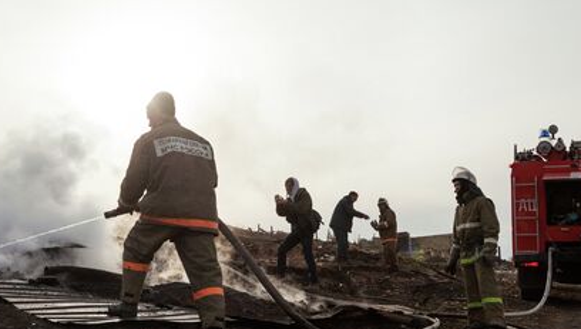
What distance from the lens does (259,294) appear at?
945 cm

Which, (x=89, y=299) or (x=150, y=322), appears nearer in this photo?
(x=150, y=322)

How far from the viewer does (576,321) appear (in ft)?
29.6

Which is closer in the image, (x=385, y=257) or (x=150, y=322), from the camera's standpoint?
(x=150, y=322)

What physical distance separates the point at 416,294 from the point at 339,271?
6.08 feet

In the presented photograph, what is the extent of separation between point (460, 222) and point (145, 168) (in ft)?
13.9

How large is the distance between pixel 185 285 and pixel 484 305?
3424 mm

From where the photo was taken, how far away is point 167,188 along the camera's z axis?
472 cm

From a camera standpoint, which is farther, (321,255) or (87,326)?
(321,255)

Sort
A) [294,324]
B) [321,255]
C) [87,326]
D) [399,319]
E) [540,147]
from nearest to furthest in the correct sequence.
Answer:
[87,326], [294,324], [399,319], [540,147], [321,255]

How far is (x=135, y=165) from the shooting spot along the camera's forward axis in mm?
4839

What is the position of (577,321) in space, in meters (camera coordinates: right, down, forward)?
(4.06, 2.24, 9.03)

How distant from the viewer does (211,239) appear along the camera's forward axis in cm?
490

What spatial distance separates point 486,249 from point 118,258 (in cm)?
605

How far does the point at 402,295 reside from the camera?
12.5m

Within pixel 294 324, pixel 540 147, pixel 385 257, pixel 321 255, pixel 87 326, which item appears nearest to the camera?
pixel 87 326

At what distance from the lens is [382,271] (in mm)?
14879

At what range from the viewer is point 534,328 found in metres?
8.31

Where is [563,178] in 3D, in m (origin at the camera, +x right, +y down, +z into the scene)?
(4.67, 0.26, 11.06)

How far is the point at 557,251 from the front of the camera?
10.8 metres

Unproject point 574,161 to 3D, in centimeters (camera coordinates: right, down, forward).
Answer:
(493, -3, 1125)

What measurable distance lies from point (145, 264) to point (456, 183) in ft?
14.1

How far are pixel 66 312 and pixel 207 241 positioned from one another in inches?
54.0
